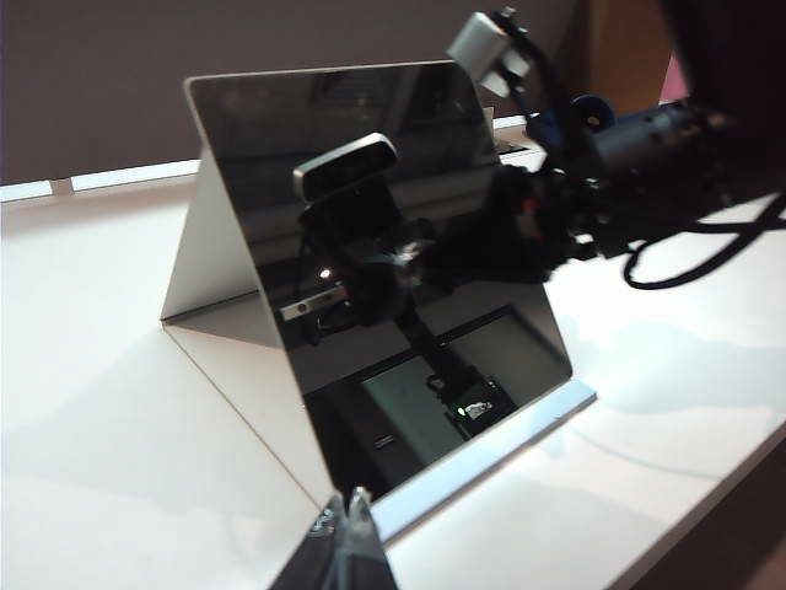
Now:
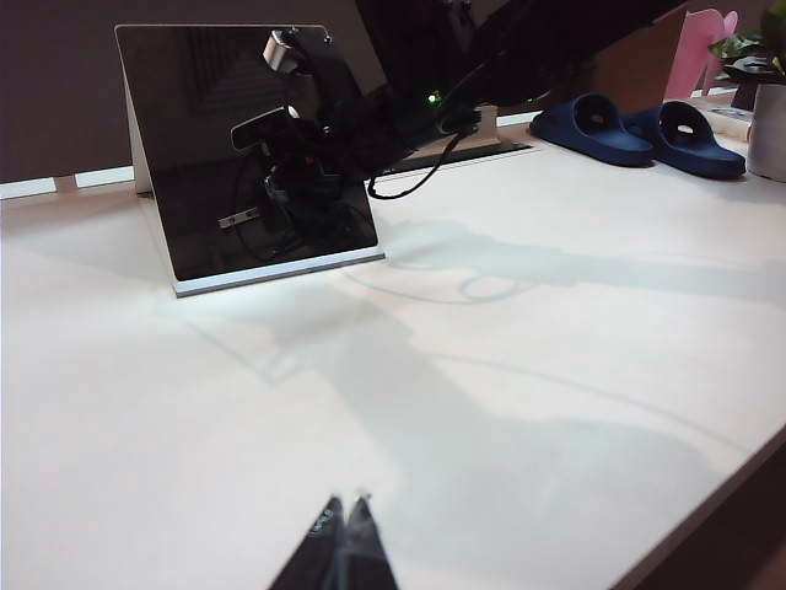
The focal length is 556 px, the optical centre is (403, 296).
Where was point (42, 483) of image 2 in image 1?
[38, 487]
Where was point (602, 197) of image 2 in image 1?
hidden
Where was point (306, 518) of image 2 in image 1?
[302, 521]
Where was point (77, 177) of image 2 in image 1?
[75, 179]
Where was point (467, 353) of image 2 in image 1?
hidden
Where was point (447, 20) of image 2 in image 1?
moved
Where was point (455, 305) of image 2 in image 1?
hidden
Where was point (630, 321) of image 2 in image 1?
[626, 323]
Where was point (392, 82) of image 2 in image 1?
moved
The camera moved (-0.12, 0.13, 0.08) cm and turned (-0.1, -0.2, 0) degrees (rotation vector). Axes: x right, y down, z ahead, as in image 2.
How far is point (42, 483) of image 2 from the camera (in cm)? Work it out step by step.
Match in image 1: (38, 487)
Lens distortion: small
With the camera's turn undone = (38, 487) rotated by (0.1, 0.2, 0) degrees = (41, 485)
Disparity in y = 485 − 483 = 2 px, too small to triangulate
Estimated depth ≈ 29.0 cm
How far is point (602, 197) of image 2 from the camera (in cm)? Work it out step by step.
Match in image 1: hidden, so can't triangulate
Estimated depth ≈ 73.4 cm
